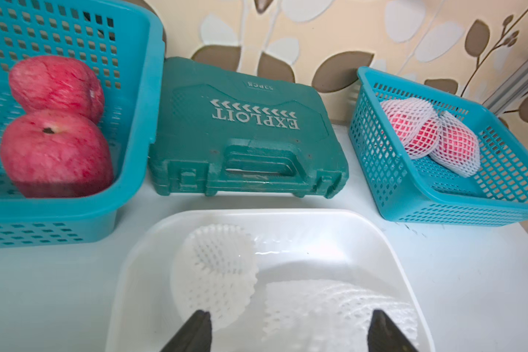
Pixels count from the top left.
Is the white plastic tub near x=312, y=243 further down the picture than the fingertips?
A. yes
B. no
B
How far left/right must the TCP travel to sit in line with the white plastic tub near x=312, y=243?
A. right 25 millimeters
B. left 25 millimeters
A
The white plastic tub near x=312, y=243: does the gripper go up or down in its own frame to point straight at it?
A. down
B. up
A
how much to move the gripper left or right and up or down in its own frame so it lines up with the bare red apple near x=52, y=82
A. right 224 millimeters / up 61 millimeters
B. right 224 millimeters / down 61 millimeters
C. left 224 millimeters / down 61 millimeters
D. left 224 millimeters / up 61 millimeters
D
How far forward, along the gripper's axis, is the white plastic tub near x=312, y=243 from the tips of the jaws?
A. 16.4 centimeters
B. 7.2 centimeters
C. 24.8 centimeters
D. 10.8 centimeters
A
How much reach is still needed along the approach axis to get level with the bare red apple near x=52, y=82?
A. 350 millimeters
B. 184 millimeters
B
